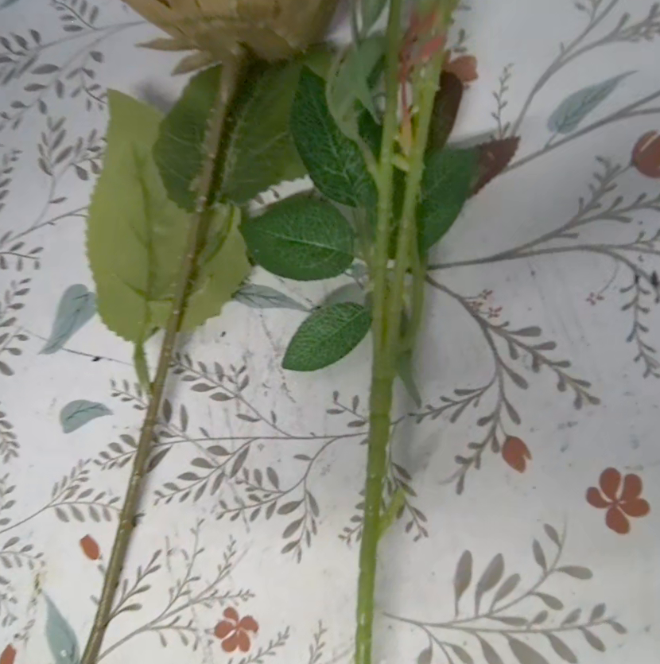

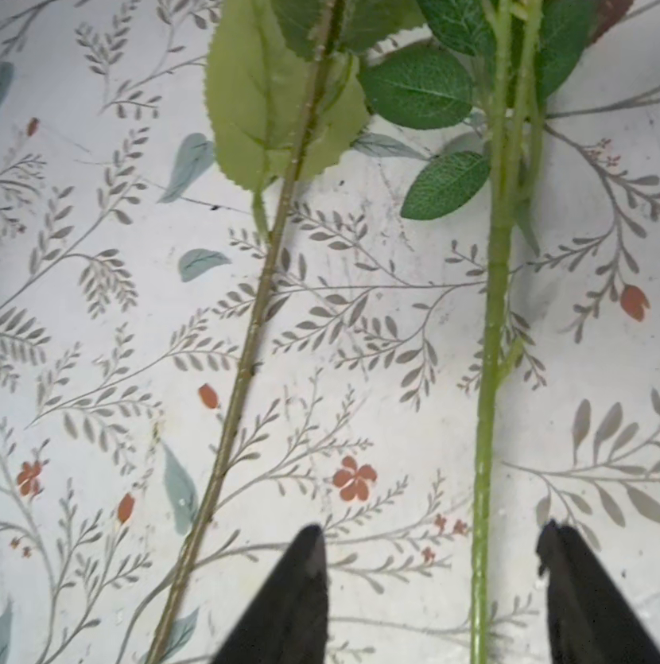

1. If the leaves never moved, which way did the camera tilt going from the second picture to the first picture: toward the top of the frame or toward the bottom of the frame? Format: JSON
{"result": "toward the top of the frame"}
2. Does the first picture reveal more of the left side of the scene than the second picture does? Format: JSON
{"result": "no"}
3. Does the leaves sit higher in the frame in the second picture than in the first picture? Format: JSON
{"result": "yes"}
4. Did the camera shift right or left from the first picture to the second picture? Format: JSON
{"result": "left"}
